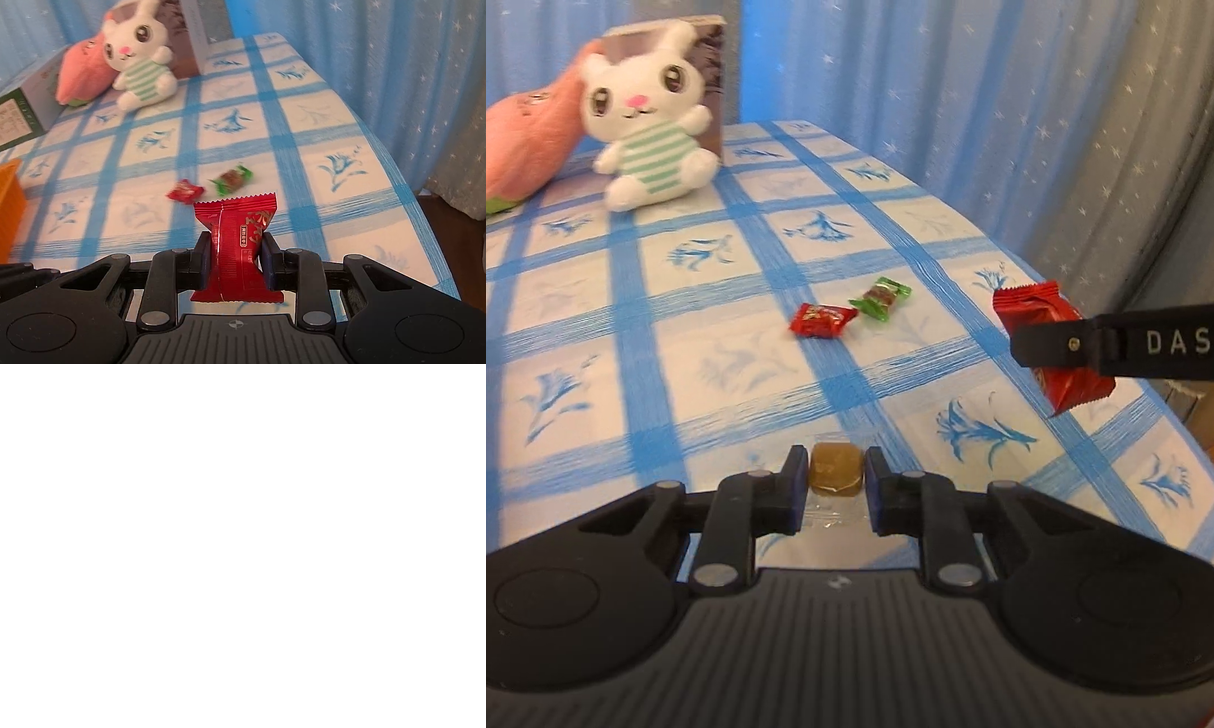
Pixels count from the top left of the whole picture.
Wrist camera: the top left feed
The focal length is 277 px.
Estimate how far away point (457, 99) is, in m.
0.635
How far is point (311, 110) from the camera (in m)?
0.365
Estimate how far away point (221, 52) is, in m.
0.581
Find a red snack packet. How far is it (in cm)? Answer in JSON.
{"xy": [238, 246], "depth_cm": 12.7}
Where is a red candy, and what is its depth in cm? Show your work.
Position in the image: (185, 191)
Opposite edges: (181, 202), (190, 182)
Size in pixels = √((190 - 181)² + (202 - 182)²) = 22 px
True size ≈ 2.4 cm
Distance from the camera = focal length × true size / size in pixels = 277 × 2.4 / 22 = 30.2 cm
